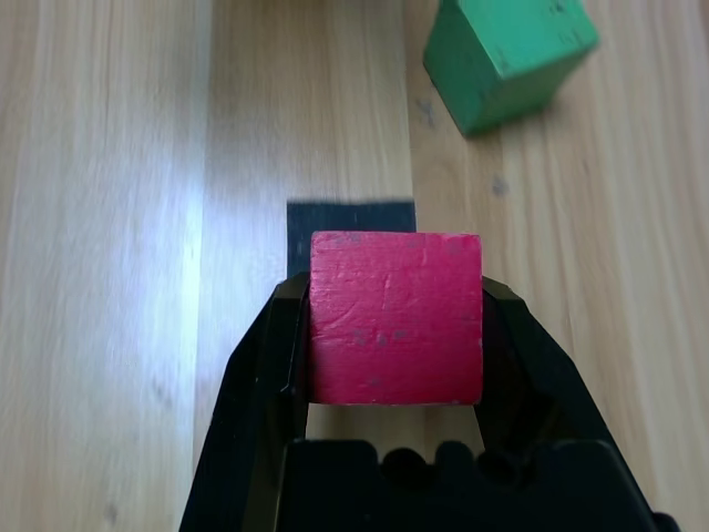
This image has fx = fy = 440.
Would the green block at pixel 499,55 mostly fit inside a crop of the image's right half?

yes

To drag the green block at pixel 499,55 away from the centre of the photo, which way should it be pulled, right or left?

right

